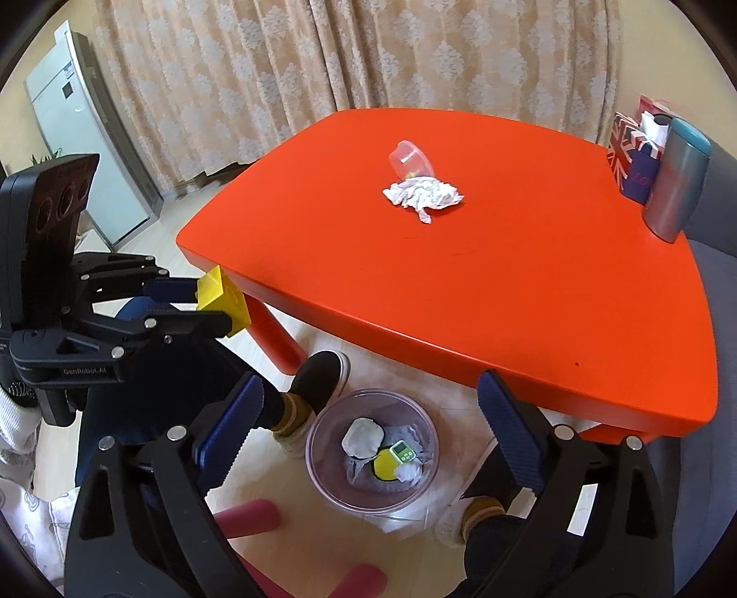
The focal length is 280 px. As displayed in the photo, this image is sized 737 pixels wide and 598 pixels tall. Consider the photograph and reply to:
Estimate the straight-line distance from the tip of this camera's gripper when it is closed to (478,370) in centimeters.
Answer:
9.6

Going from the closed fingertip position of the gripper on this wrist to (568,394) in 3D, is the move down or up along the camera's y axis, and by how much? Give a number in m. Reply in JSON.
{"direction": "down", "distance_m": 0.032}

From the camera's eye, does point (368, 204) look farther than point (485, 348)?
Yes

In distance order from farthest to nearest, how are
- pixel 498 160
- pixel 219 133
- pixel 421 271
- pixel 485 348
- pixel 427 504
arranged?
1. pixel 219 133
2. pixel 427 504
3. pixel 498 160
4. pixel 421 271
5. pixel 485 348

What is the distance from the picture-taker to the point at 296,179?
15.16 inches

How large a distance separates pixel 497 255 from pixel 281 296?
20.2 cm

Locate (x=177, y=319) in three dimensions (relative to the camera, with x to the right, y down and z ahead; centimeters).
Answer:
(-10.3, 1.1, 12.7)

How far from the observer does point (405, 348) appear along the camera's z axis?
212 mm

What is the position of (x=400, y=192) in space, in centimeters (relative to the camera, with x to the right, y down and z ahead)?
(3.5, -11.5, 29.3)

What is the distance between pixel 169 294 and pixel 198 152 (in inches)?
66.60

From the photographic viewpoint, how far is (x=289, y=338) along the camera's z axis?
25.86 inches

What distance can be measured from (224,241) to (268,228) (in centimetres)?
6.5

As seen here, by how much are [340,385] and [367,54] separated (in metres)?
1.23

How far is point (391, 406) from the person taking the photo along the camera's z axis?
0.50 metres

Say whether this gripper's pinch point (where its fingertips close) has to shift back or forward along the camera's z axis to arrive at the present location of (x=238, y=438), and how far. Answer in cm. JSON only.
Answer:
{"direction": "back", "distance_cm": 4.5}

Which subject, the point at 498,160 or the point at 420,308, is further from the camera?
the point at 498,160

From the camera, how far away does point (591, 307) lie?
184 mm

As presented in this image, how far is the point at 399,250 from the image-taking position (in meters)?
0.26

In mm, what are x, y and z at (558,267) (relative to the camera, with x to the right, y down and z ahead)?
(172, -28, 214)

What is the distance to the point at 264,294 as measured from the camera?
276mm

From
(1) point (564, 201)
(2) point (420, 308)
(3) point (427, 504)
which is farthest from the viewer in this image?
(3) point (427, 504)

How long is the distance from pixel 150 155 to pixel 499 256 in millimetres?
2062

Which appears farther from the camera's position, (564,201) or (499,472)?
(499,472)

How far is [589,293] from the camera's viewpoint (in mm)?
191

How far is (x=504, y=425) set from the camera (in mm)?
84

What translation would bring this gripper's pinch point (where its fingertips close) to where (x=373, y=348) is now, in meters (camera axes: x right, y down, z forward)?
(0.003, 0.006, 0.109)

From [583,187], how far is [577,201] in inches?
1.89
